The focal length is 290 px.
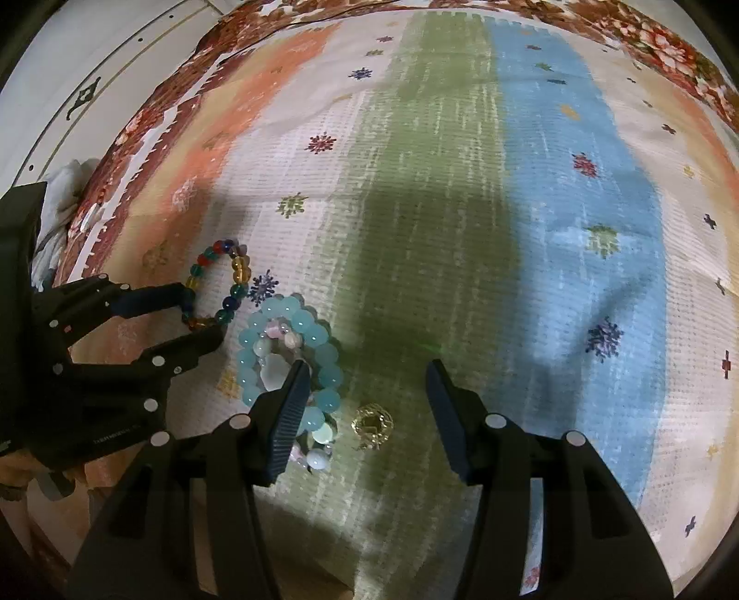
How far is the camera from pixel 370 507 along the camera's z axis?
0.108 meters

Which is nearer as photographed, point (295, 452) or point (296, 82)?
point (295, 452)

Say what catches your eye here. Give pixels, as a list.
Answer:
- small gold ring [372, 424]

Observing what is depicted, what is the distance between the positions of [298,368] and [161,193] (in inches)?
10.85

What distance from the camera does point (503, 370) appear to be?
115 millimetres

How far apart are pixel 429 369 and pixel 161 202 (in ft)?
0.971

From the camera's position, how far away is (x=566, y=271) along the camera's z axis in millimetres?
120

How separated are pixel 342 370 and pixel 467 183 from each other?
12.5 cm

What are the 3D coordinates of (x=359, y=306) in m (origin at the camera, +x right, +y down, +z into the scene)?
(-0.005, 0.004, 0.142)

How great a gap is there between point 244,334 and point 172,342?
0.043 meters

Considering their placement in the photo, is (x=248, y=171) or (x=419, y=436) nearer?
(x=419, y=436)

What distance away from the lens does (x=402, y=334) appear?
0.133 m

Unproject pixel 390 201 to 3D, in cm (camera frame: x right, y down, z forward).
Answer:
(1.3, -5.6, 15.8)

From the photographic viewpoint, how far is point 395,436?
0.118 metres

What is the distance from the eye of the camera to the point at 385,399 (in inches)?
4.91

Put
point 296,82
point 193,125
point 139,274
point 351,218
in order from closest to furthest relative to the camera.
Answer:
point 351,218 → point 139,274 → point 296,82 → point 193,125

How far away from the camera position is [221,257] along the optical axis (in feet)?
0.574

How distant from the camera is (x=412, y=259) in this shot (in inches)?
5.63
